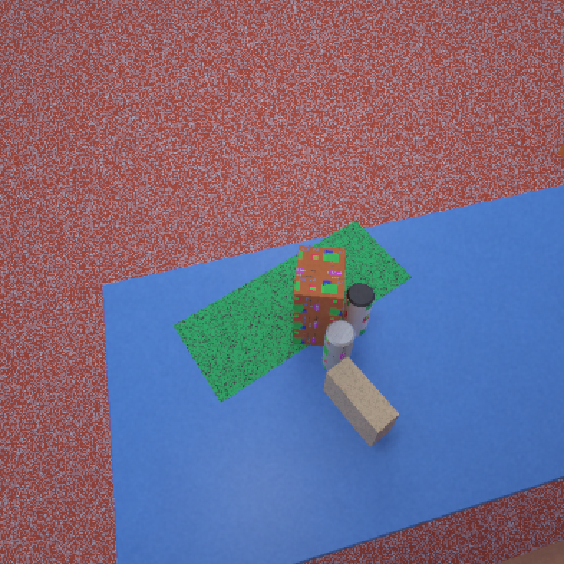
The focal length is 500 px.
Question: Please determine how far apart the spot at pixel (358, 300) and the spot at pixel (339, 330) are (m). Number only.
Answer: 0.073

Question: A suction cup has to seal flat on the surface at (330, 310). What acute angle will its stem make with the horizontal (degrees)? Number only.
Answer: 0

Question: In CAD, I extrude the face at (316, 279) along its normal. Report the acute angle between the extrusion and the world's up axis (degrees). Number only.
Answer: 0

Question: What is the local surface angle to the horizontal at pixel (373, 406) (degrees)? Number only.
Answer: 0

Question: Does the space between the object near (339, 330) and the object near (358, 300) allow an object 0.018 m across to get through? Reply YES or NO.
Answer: YES.

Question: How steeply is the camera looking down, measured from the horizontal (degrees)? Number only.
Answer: 58

